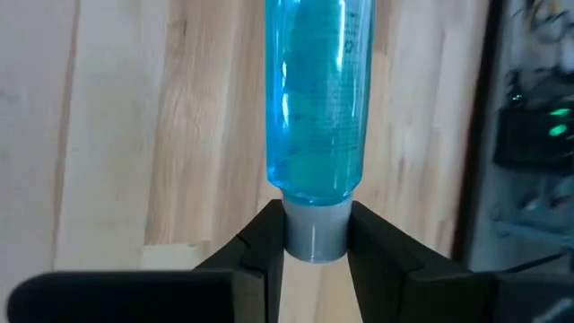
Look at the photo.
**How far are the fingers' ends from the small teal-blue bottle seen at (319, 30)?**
~0.063 m.

